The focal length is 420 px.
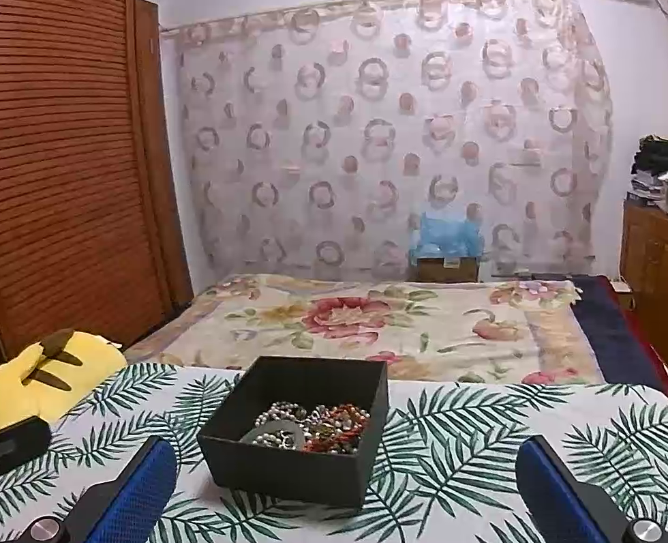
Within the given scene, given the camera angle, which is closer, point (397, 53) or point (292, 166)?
point (397, 53)

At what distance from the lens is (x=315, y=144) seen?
2.155 meters

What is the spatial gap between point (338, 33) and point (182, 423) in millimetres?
2101

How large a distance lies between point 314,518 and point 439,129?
203.6 centimetres

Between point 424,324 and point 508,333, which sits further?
point 424,324

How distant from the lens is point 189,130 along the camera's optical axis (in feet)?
7.431

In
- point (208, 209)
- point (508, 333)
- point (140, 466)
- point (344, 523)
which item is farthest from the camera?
point (208, 209)

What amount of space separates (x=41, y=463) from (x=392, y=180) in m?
2.017

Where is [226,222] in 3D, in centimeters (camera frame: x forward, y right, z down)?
(239.5, -62.5, -29.3)

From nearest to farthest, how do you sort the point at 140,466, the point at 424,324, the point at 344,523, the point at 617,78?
the point at 140,466, the point at 344,523, the point at 424,324, the point at 617,78

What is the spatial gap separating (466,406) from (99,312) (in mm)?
1119

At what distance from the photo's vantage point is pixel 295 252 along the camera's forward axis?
7.728 feet

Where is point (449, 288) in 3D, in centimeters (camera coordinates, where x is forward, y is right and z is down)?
(142.5, 40.1, 5.4)

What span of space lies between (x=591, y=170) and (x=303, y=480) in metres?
2.151

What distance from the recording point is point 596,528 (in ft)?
0.199

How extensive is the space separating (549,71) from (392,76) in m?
0.803

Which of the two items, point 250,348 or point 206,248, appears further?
point 206,248

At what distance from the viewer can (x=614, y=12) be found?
153.7 centimetres

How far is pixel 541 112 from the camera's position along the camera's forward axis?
1.815 m

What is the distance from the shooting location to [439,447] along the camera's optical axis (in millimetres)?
325

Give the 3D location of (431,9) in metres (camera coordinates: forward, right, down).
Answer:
(1.809, 0.478, -1.356)

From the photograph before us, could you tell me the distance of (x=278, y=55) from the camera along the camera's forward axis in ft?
6.698

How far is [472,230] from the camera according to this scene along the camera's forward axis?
6.735 ft
